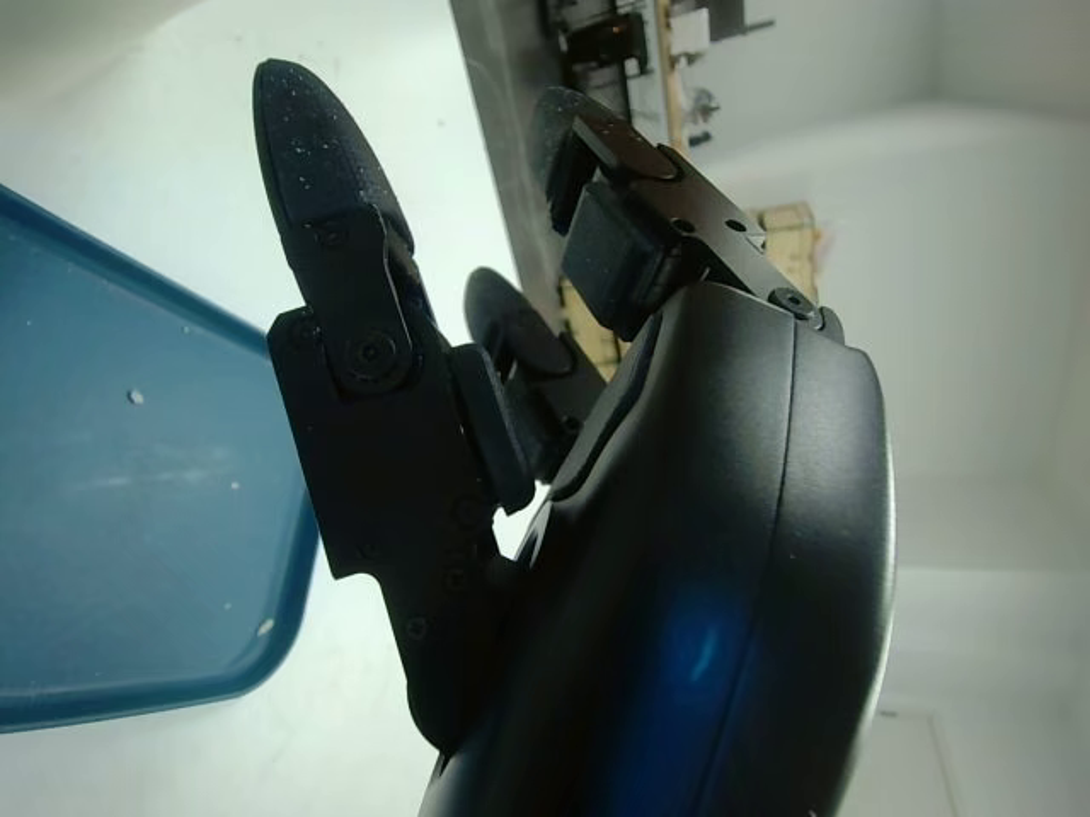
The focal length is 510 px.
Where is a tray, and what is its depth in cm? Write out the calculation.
Location: (120, 513)
Endpoints: (158, 274), (158, 710)
Span in the image = 710 - 274 = 436 px
Real span ~ 18.2 cm
Depth = focal length * real span / span in the image = 510 * 18.2 / 436 = 21.3 cm
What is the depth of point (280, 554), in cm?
27.1
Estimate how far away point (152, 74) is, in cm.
21.7
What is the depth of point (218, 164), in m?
0.25
